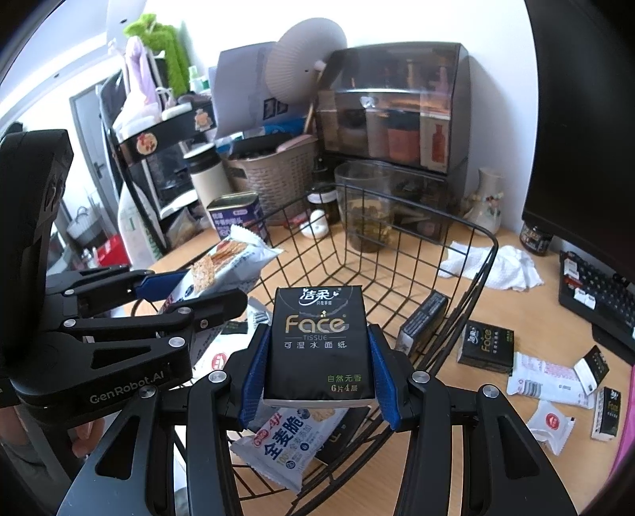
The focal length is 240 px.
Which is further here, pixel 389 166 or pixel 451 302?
pixel 389 166

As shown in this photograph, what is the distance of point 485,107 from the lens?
0.900 ft

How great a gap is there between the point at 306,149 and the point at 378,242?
22.2 centimetres

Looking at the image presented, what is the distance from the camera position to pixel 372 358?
101 mm

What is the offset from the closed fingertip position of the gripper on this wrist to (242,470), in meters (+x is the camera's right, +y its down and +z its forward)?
(-0.074, 0.165, 0.042)

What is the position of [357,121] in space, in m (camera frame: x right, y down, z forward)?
(0.067, -0.237, 0.345)

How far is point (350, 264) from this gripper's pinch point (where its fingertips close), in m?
0.263

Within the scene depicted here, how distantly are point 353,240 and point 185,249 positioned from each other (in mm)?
359

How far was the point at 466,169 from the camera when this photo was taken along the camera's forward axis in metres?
0.364

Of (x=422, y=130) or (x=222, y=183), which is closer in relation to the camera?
(x=422, y=130)

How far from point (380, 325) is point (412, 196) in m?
0.209

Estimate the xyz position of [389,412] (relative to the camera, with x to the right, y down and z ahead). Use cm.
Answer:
(2.5, 4.9, 7.0)

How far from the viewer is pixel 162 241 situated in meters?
0.486

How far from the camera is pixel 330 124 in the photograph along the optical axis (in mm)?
382

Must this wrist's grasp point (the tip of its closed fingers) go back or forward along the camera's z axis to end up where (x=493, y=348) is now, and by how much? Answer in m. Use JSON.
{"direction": "forward", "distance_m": 0.071}

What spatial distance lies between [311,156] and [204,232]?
0.303 meters

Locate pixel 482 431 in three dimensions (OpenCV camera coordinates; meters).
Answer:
(0.050, 0.050, 0.049)

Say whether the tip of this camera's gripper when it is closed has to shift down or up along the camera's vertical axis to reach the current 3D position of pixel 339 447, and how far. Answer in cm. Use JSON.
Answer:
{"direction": "down", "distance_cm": 12.0}

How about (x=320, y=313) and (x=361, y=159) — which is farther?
(x=361, y=159)

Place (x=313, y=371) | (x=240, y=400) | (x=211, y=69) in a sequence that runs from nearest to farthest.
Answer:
(x=240, y=400) → (x=313, y=371) → (x=211, y=69)

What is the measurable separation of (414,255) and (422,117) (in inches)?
8.58

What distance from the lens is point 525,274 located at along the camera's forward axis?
0.894 ft

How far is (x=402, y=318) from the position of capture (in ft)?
0.963

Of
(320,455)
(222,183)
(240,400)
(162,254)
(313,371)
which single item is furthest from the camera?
(162,254)

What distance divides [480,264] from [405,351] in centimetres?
18.6

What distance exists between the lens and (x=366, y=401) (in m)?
0.093

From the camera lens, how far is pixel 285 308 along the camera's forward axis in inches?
4.79
